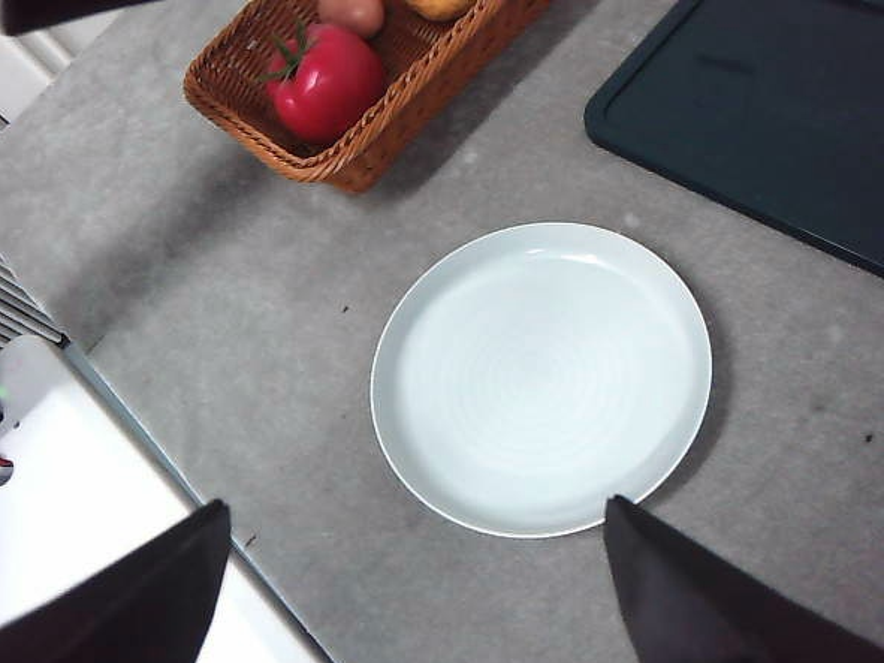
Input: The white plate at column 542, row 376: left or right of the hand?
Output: Right.
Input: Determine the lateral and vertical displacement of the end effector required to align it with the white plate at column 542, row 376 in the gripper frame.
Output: 7.0cm right, 7.5cm down.
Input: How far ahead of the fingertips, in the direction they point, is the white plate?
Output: Around 24.5cm.
